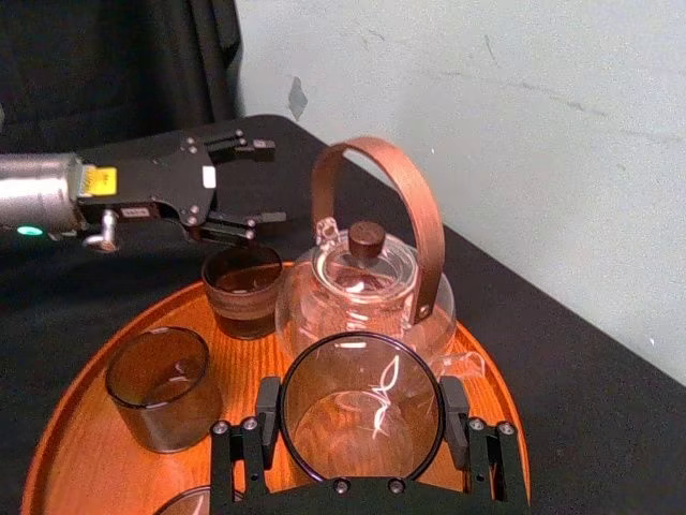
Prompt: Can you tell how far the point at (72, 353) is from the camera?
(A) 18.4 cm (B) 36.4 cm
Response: (B)

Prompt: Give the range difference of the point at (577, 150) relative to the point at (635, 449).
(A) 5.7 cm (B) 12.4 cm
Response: (A)

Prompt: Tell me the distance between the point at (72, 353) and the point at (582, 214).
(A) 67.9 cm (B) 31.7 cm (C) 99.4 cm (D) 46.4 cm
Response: (D)

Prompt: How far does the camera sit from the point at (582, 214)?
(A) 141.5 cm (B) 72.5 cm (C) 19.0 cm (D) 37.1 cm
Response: (D)

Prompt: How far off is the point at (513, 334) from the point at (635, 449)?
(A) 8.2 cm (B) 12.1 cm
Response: (B)

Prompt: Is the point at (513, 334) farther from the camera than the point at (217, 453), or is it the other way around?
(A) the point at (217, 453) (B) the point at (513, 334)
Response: (B)

